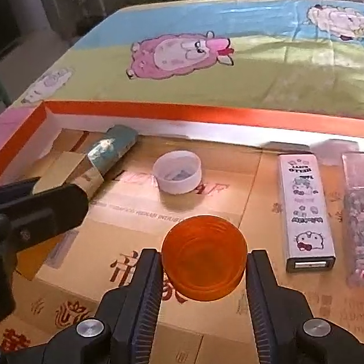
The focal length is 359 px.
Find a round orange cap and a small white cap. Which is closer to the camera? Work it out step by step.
Round orange cap: at (205, 257), depth ≈ 12.3 cm
Small white cap: at (178, 172), depth ≈ 22.7 cm
Comparison: 12.3 < 22.7
Closer to the camera: round orange cap
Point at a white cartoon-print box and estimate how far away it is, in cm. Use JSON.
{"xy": [305, 214], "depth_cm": 18.5}
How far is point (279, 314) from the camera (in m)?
0.09
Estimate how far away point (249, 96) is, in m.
0.29
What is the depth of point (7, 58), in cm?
219.8
